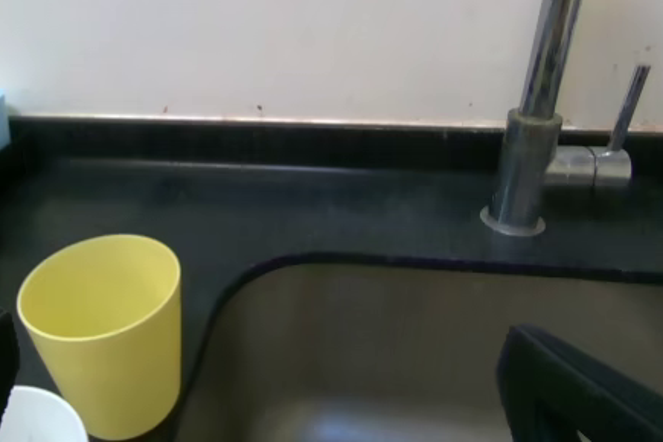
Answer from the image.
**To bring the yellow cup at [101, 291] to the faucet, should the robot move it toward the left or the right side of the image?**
right

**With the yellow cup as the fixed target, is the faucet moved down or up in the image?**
down

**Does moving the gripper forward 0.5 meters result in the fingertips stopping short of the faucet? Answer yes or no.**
no

